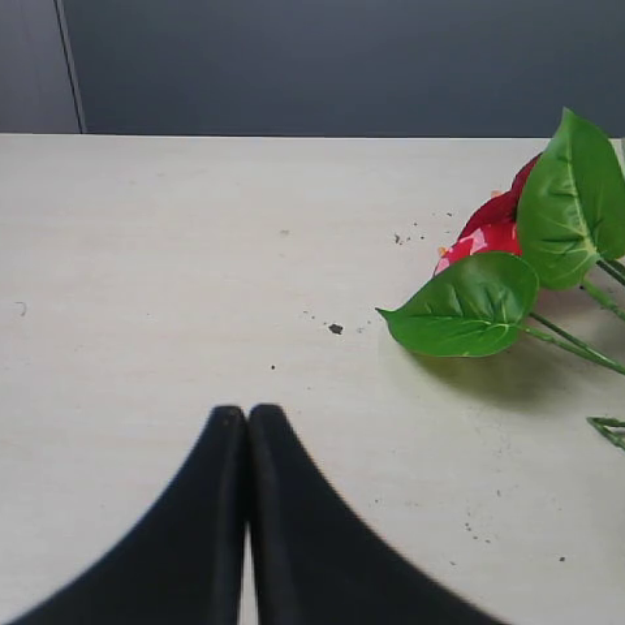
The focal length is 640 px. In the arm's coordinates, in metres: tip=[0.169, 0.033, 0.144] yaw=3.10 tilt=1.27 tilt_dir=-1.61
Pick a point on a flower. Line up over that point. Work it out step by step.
Flower: at (488, 231)
Going straight down, the gripper lands: below the image
Gap right in the image ≈ 0.144 m
Gap up in the image ≈ 0.247 m
Image right, in the arm's axes = (cos(yaw), sin(yaw)) = (cos(3.10), sin(3.10)) = (-0.999, 0.042)
Image up, in the arm's axes = (-sin(yaw), cos(yaw)) = (-0.042, -0.999)
Move = gap right * image right + gap up * image up = 0.144 * (-0.999, 0.042) + 0.247 * (-0.042, -0.999) = (-0.154, -0.241) m
Target = tip + move = (0.169, 0.033) + (-0.154, -0.241) = (0.015, -0.208) m
Distance to move = sqrt((-0.154)^2 + (-0.241)^2) = 0.286 m
Lined up already (within 0.02 m)? 0.286 >= 0.02, so no
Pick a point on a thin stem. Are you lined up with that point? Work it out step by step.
Thin stem: at (600, 298)
Going straight down, the gripper lands: below the image
Gap right in the image ≈ 0.209 m
Gap up in the image ≈ 0.223 m
Image right, in the arm's axes = (cos(yaw), sin(yaw)) = (cos(3.10), sin(3.10)) = (-0.999, 0.042)
Image up, in the arm's axes = (-sin(yaw), cos(yaw)) = (-0.042, -0.999)
Move = gap right * image right + gap up * image up = 0.209 * (-0.999, 0.042) + 0.223 * (-0.042, -0.999) = (-0.218, -0.214) m
Target = tip + move = (0.169, 0.033) + (-0.218, -0.214) = (-0.049, -0.181) m
Distance to move = sqrt((-0.218)^2 + (-0.214)^2) = 0.305 m
Lined up (within 0.02 m)? 0.305 >= 0.02, so no
